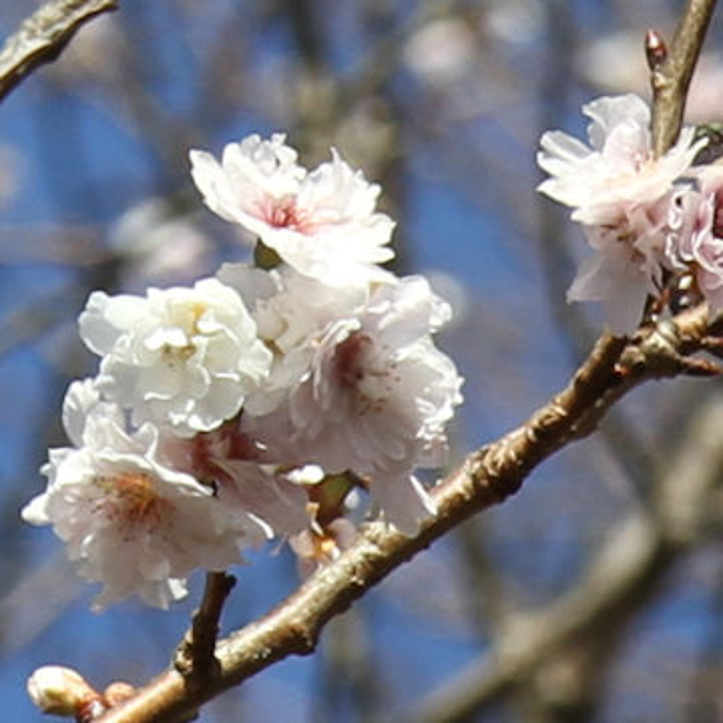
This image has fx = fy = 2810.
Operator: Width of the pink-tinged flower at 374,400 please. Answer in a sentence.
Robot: A grasp on the pink-tinged flower at 374,400 requires a jaw opening of about 0.029 m.
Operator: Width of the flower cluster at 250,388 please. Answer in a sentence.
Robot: A grasp on the flower cluster at 250,388 requires a jaw opening of about 0.057 m.
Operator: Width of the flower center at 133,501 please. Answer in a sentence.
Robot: A grasp on the flower center at 133,501 requires a jaw opening of about 0.010 m.
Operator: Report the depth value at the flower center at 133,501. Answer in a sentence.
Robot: The scene depth at the flower center at 133,501 is 0.418 m.
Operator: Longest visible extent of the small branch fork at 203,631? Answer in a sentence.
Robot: Physically, the small branch fork at 203,631 is about 0.017 m in length.
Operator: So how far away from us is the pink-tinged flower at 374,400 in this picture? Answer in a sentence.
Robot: The depth of the pink-tinged flower at 374,400 is 0.404 m.
